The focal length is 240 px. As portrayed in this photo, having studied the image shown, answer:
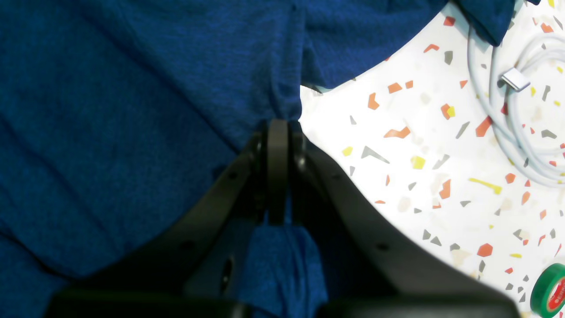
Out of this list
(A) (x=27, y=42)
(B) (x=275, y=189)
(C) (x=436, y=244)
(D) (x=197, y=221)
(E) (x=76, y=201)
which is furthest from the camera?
(C) (x=436, y=244)

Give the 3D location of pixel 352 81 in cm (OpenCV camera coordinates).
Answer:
(5.3, -5.9, 18.2)

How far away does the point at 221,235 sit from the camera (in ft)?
0.20

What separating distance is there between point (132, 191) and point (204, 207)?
0.12m

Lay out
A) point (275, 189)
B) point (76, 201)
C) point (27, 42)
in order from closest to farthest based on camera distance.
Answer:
1. point (275, 189)
2. point (27, 42)
3. point (76, 201)

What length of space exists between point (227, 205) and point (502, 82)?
23.6 cm

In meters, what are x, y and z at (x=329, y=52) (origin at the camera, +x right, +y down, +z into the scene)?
(0.031, -0.072, 0.162)

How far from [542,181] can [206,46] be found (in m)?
0.28

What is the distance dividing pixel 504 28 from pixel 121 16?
0.26m

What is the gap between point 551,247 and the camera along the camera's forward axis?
20.7 centimetres

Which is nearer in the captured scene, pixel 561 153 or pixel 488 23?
pixel 488 23

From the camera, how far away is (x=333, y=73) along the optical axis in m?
0.16

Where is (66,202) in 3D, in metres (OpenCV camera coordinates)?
(-0.152, 0.031, 0.169)

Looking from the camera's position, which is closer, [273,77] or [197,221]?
[197,221]

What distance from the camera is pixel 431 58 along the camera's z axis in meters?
0.18

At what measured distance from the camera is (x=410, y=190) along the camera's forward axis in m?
0.19

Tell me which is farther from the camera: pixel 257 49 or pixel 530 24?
pixel 530 24

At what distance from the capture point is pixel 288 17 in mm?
151

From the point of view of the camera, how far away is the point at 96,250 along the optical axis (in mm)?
172

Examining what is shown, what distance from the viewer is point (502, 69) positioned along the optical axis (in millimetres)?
188

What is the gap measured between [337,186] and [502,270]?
230mm

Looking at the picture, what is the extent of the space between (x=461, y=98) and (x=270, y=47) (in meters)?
0.15

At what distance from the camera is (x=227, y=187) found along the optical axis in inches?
3.06
